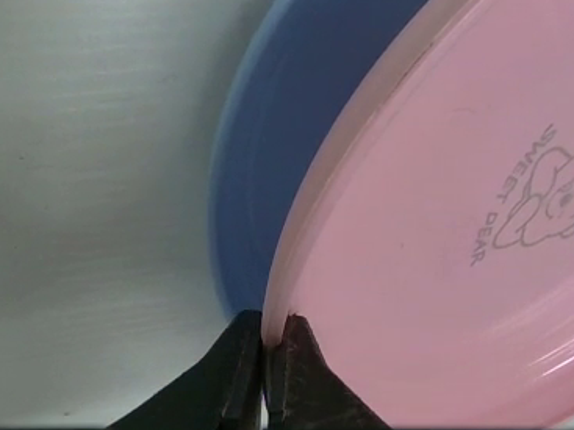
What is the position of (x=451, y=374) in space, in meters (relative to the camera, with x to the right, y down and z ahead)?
(0.055, 0.053, 0.201)

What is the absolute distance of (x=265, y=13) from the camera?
17.3 cm

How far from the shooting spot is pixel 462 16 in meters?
0.099

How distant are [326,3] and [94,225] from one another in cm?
9.3

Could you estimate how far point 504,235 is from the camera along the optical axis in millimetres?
172

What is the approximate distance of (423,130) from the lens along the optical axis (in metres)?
0.135

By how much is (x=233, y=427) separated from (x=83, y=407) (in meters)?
0.157

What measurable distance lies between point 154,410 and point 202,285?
0.408 ft

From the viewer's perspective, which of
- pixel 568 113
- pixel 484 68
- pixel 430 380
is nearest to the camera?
pixel 484 68

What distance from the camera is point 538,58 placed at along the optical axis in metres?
0.137

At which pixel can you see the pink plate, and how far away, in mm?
(557,191), 171 mm

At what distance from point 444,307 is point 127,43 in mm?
115

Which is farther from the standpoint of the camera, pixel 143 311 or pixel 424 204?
pixel 143 311

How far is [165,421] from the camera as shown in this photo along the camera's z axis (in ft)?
0.262

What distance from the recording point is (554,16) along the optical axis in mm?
131

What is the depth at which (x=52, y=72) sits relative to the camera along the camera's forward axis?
15.9 centimetres

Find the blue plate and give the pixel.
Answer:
(307, 97)

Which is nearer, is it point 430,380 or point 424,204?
point 424,204

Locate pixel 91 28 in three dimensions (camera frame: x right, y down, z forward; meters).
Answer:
(-0.049, -0.046, 0.158)
